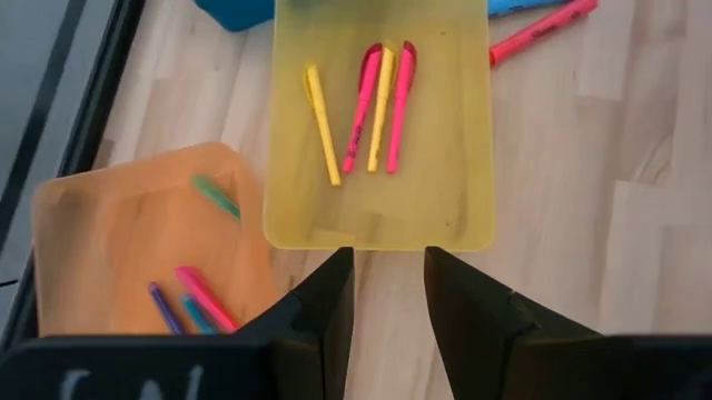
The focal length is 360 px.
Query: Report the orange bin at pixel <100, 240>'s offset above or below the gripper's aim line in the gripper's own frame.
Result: It's 0.106 m down in the gripper's frame.
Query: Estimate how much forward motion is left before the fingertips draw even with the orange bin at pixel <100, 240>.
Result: 0.235 m from the fingertips.
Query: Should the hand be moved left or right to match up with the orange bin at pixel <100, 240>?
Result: Left.
